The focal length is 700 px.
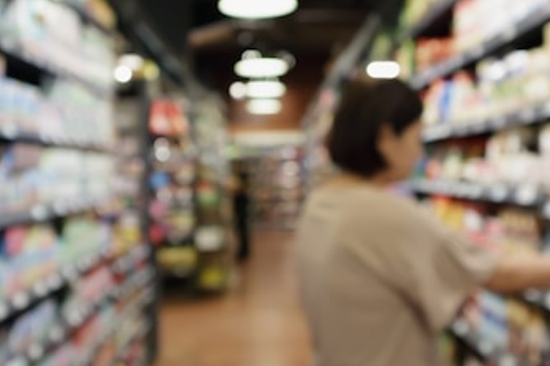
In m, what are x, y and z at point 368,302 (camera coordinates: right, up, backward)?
(0.23, -0.29, -1.71)

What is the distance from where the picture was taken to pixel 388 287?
67.2 inches

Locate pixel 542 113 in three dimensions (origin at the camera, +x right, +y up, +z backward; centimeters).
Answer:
(105, 27, -269)

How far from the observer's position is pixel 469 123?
3680 mm

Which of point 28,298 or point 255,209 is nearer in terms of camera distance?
point 28,298

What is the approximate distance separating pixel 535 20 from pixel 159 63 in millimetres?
5656

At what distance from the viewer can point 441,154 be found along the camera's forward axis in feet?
15.3

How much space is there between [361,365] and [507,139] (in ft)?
6.21

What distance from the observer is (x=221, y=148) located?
14.4 meters

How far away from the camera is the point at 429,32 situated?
4.93m

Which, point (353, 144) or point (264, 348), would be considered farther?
point (264, 348)

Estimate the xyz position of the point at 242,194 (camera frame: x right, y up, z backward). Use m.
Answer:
(-0.59, -0.21, -12.86)

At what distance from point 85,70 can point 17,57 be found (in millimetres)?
1168

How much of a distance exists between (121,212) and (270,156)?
16347 mm

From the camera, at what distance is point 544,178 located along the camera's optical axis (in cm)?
278

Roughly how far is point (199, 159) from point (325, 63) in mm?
11865

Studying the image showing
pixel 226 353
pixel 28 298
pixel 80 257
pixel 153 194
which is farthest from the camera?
pixel 153 194

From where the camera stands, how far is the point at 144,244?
643 cm

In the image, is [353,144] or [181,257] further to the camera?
[181,257]

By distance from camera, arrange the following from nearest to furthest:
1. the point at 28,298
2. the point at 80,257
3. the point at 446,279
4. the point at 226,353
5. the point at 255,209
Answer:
the point at 446,279
the point at 28,298
the point at 80,257
the point at 226,353
the point at 255,209

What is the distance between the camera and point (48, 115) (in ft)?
12.4

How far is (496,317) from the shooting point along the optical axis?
3437 mm

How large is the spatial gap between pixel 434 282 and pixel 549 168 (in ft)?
4.26
